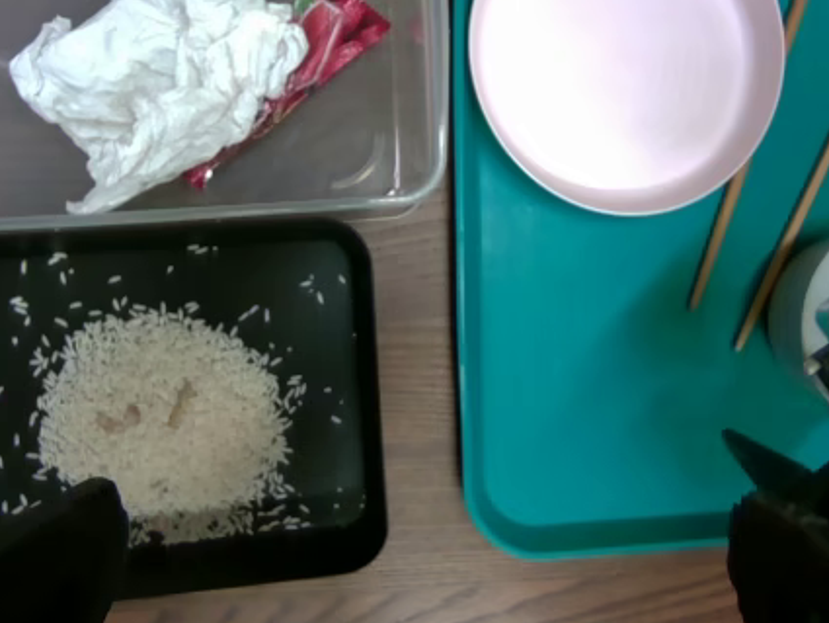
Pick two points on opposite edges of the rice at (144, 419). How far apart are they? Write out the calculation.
True size ≈ 13.5 cm
Edge pixels: (52, 373), (273, 484)
Apparent size = √((273 - 52)² + (484 - 373)²) = 247 px
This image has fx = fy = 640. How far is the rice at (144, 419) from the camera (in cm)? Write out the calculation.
Depth = focal length · true size / apparent size = 640 · 13.5 / 247 = 35.0 cm
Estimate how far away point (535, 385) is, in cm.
37.9
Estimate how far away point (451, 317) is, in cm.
37.2
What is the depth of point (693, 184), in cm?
37.1
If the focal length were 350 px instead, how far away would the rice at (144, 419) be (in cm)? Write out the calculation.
Depth = focal length · true size / apparent size = 350 · 13.5 / 247 = 19.1 cm
